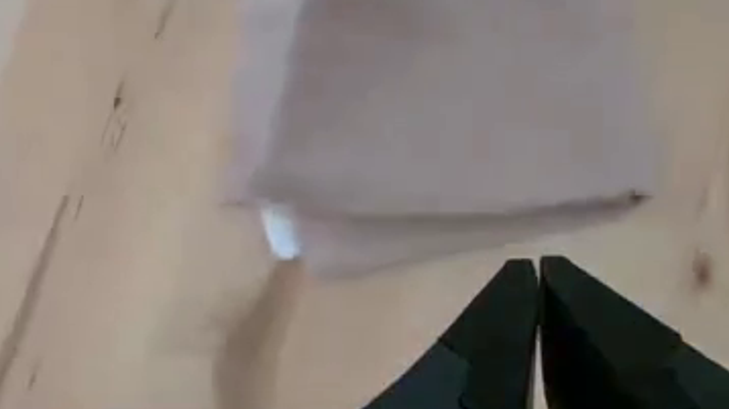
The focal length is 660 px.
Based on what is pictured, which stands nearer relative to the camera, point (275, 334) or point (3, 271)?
point (275, 334)

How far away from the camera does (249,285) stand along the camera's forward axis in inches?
9.57

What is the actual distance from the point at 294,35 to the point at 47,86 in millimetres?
95

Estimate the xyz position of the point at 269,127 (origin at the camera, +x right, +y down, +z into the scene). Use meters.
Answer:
(-0.033, -0.028, 0.249)

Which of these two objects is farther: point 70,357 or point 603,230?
point 70,357

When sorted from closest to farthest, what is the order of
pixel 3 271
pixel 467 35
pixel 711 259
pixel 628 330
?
pixel 628 330, pixel 711 259, pixel 467 35, pixel 3 271

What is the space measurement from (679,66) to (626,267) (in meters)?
0.076

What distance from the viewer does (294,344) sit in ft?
0.778

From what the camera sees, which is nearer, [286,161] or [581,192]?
[581,192]

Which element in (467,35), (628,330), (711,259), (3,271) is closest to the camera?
(628,330)

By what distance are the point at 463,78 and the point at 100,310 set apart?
153mm

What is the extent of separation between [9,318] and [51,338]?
1.8 centimetres

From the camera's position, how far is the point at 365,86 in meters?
0.244

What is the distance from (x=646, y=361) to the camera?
0.066 metres

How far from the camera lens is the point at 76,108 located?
0.870ft

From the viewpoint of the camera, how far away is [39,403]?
0.831ft

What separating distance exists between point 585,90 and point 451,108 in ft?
0.161

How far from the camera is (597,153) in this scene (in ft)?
0.732

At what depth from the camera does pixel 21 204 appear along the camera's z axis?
26.4 centimetres

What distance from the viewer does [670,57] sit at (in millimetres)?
222

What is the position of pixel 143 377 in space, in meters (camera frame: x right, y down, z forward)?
(-0.075, 0.060, 0.247)

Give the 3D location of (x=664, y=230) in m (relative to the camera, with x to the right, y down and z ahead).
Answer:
(0.104, 0.009, 0.215)

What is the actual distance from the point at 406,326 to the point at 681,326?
0.094m
